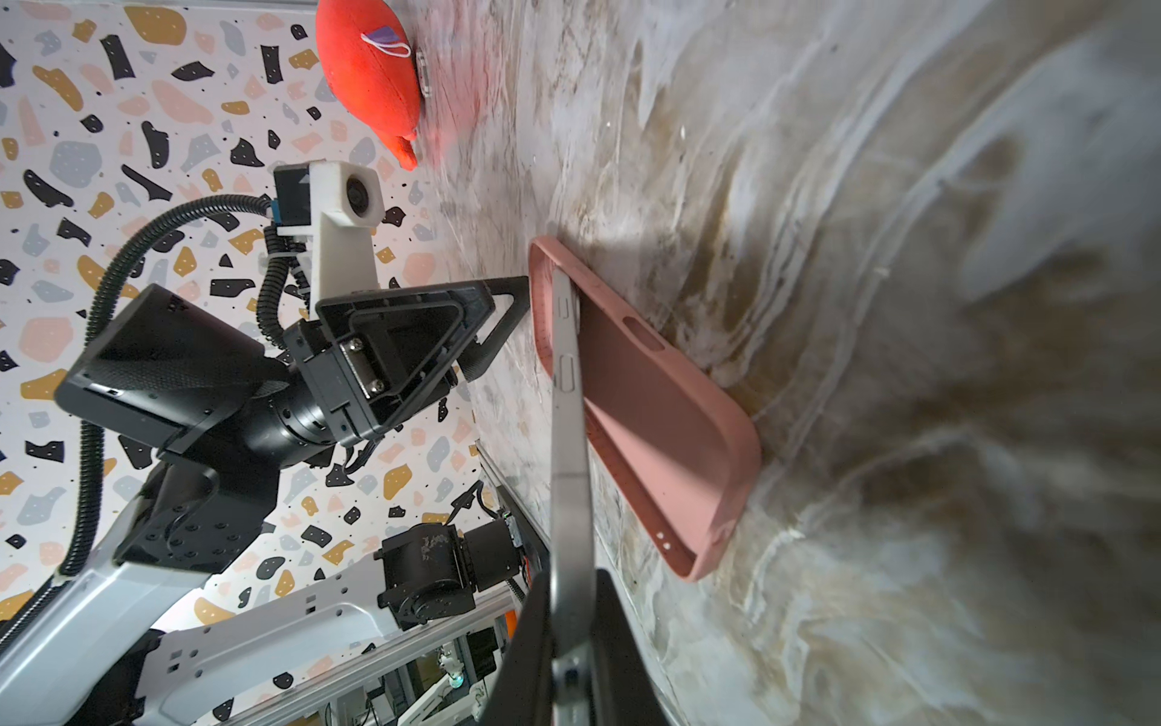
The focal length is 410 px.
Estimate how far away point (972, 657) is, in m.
0.074
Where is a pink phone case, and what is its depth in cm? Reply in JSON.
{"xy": [671, 432], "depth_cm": 14.3}
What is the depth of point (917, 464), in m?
0.075
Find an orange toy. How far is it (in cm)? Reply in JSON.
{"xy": [364, 51], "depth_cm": 39.4}
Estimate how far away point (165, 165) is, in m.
0.598
